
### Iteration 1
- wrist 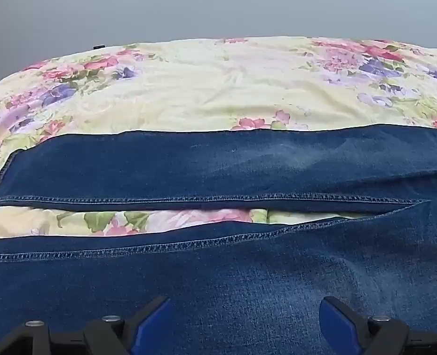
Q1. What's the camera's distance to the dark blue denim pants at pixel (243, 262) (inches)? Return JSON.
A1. {"value_in": 14}


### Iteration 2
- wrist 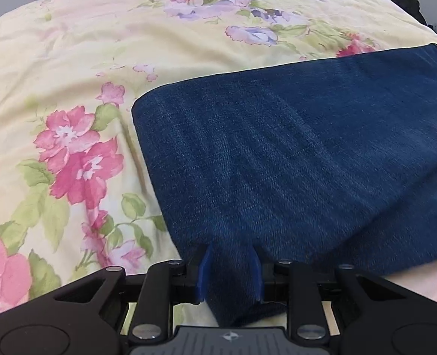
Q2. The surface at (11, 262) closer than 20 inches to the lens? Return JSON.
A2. {"value": true}

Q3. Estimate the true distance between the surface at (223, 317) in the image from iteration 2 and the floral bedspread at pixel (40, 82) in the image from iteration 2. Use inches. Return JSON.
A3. {"value_in": 13}


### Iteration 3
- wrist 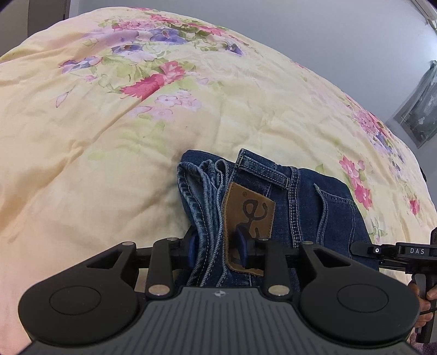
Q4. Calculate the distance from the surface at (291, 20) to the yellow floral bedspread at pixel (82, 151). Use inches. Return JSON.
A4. {"value_in": 73}

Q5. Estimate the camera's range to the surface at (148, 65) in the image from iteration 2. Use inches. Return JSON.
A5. {"value_in": 12}

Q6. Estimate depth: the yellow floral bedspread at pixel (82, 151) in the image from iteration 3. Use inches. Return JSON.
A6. {"value_in": 6}

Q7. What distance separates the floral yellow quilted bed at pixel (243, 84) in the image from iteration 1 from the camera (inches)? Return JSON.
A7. {"value_in": 29}

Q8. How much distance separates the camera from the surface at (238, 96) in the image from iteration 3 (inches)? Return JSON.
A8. {"value_in": 12}

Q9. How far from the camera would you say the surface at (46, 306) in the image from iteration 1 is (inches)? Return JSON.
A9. {"value_in": 13}

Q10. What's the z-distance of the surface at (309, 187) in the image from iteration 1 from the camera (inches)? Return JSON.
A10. {"value_in": 18}

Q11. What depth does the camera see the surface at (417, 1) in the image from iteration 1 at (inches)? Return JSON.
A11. {"value_in": 70}

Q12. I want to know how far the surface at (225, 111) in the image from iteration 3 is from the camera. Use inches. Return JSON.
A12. {"value_in": 11}

